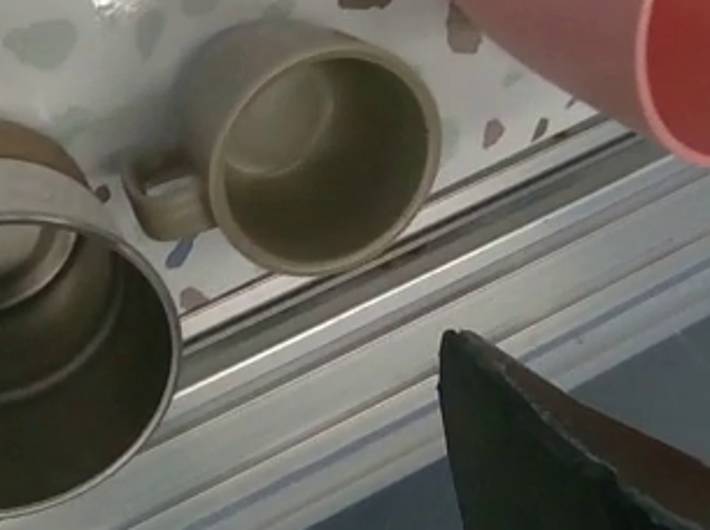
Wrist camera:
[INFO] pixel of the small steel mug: x=315, y=147
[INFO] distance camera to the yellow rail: No yellow rail in this image.
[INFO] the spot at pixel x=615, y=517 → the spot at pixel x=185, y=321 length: 23.7 cm.
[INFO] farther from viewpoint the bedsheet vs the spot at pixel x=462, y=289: Not in view.
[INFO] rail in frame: Yes.
